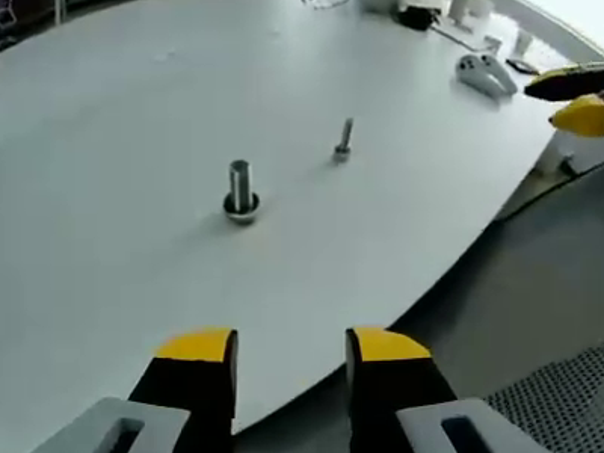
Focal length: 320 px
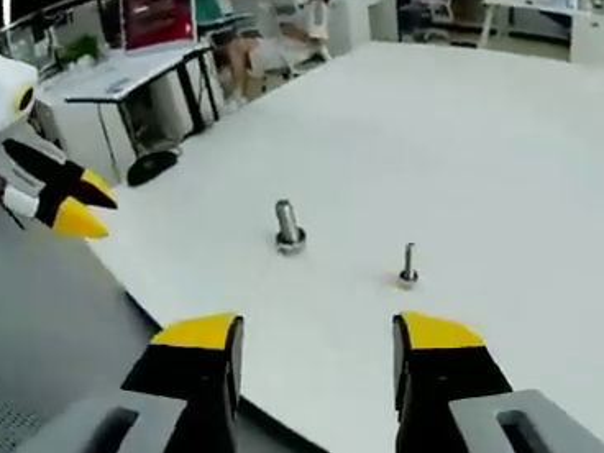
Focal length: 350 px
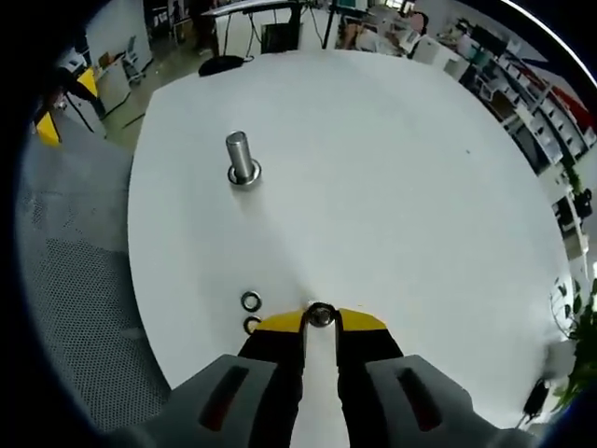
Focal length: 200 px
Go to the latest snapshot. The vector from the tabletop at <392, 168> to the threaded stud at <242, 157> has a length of 7.5 inches.
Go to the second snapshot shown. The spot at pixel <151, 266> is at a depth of 17.3 inches.
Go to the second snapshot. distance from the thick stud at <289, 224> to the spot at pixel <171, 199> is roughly 10.4 inches
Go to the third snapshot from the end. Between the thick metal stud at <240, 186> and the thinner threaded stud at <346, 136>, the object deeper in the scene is the thinner threaded stud.
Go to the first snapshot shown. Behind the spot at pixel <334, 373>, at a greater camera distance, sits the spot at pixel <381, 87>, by 10.7 inches.
